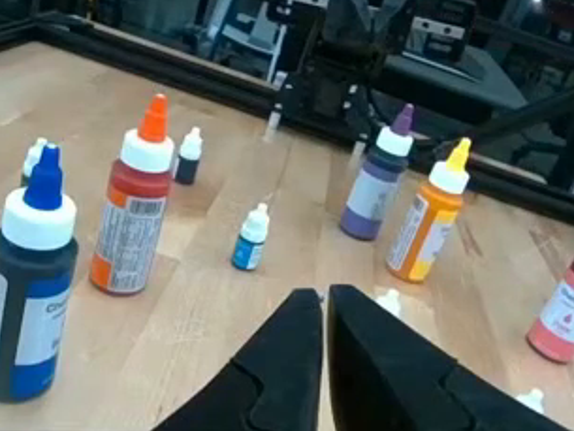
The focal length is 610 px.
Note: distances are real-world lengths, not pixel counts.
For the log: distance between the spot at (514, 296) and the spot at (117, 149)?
0.365 m.
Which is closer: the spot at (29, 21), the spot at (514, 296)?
The spot at (514, 296).
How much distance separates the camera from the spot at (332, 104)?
0.713 m.
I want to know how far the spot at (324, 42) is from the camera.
0.551 m.
